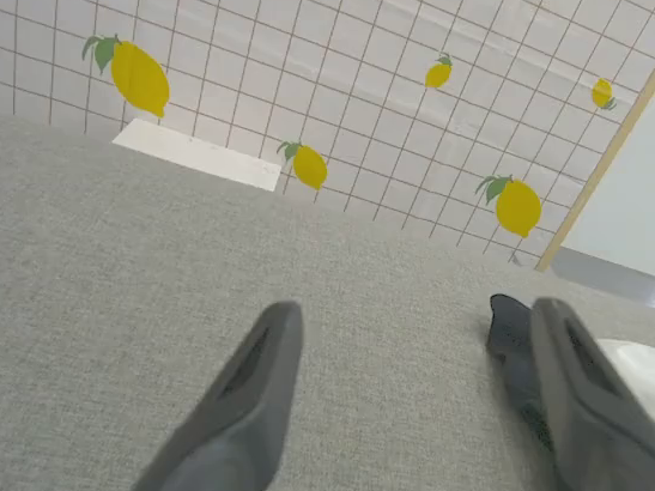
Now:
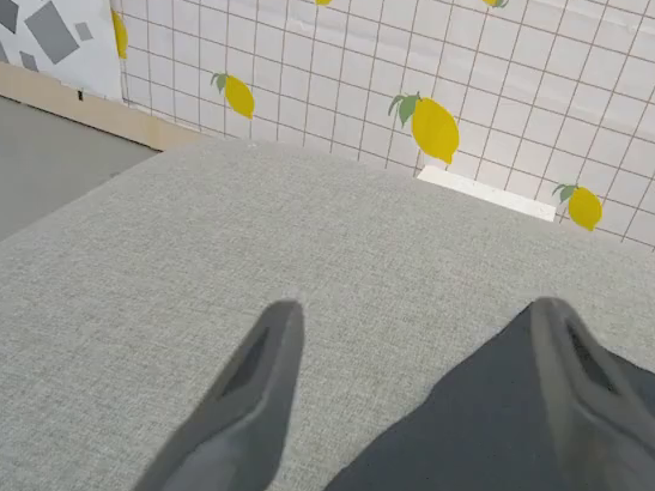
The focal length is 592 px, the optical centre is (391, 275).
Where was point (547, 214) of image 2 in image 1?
[273, 174]
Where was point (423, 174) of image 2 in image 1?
[131, 128]
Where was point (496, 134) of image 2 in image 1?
[210, 87]
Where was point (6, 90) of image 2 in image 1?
out of view
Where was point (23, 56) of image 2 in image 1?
out of view
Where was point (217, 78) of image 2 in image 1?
out of view
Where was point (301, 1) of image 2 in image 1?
out of view
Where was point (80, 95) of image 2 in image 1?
out of view
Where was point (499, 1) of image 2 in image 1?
out of view
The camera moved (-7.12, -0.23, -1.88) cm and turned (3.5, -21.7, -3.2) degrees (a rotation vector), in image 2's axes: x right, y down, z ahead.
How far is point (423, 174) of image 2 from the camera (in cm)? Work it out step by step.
Same point in image 1: (131, 128)
Lens distortion: small
Without the rotation = (131, 128) rotated by (-3.5, 21.7, 3.2) degrees = (378, 170)
Disparity in x = 378 − 423 = -45 px
Pixels from centre = 378 − 391 = -13 px
Depth = (focal length × move right − pixels from centre × move ahead) ÷ disparity = (592 × (-7.12) − (-13) × (-1.88)) ÷ (-45) = (-4215.04 − 24.44) ÷ (-45) = -4239.48 ÷ (-45) = 94.2 cm
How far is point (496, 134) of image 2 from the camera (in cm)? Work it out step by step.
Same point in image 1: (210, 87)
Lens distortion: small
Without the rotation = (210, 87) rotated by (-3.5, 21.7, 3.2) degrees = (450, 129)
Disparity in x = 450 − 496 = -46 px
Pixels from centre = 450 − 391 = 59 px
Depth = (focal length × move right − pixels from centre × move ahead) ÷ disparity = (592 × (-7.12) − 59 × (-1.88)) ÷ (-46) = (-4215.04 − (-110.92)) ÷ (-46) = -4104.12 ÷ (-46) = 89.2 cm
